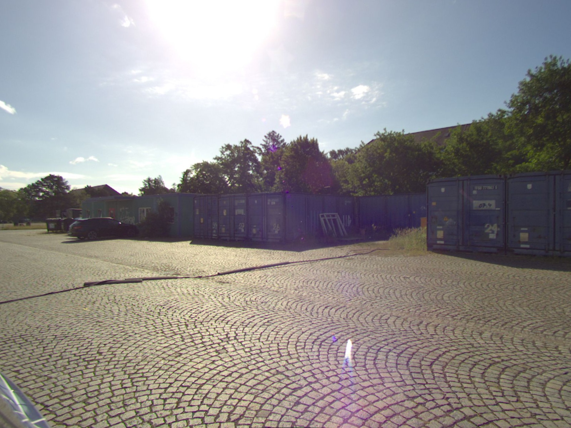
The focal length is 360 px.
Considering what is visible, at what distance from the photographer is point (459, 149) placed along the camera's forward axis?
29.7 meters

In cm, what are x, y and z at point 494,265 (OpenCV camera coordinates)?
(568, 137, 960)

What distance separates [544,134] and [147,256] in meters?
28.0

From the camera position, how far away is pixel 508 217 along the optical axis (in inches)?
451

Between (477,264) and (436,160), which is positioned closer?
(477,264)

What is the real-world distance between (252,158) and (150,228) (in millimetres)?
32546

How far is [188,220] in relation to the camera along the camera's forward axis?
24.9 m

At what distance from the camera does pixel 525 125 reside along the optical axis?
28.0 meters

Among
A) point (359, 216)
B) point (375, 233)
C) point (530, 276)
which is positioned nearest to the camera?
point (530, 276)

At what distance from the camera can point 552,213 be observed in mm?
10484

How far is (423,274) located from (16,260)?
46.4 feet

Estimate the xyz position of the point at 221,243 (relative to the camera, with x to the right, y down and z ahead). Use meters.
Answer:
(-3.59, 1.60, 19.89)

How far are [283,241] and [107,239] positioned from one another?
15.3 metres

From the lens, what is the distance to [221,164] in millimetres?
54836

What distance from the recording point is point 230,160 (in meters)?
56.5

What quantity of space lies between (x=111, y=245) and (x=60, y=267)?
875cm

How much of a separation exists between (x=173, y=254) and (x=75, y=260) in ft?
11.5

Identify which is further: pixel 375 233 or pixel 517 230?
pixel 375 233

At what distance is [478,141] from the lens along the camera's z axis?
3093cm

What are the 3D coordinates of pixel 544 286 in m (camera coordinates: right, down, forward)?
(5.14, 1.39, 6.99)

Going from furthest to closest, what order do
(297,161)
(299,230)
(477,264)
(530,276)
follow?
(297,161) > (299,230) > (477,264) > (530,276)

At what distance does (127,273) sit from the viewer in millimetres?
10200

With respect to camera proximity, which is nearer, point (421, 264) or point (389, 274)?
point (389, 274)
